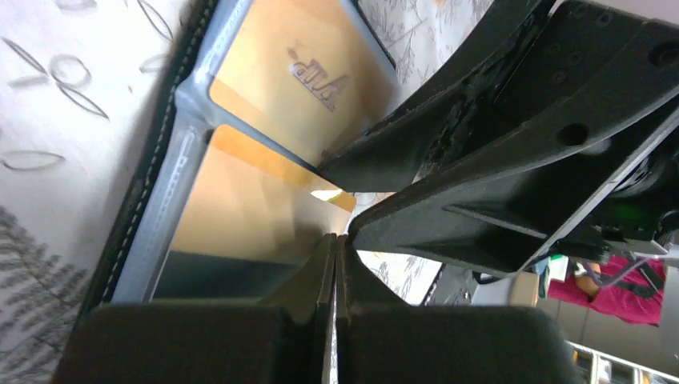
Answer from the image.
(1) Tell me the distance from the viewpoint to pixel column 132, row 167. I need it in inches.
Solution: about 3.5 inches
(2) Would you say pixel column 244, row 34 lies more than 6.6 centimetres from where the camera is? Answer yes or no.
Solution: yes
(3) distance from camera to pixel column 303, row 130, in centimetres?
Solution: about 12.9 centimetres
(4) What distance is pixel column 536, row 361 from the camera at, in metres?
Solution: about 0.030 metres
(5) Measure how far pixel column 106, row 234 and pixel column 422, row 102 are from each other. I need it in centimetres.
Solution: about 11.8 centimetres
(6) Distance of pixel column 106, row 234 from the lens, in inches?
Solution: about 3.4 inches
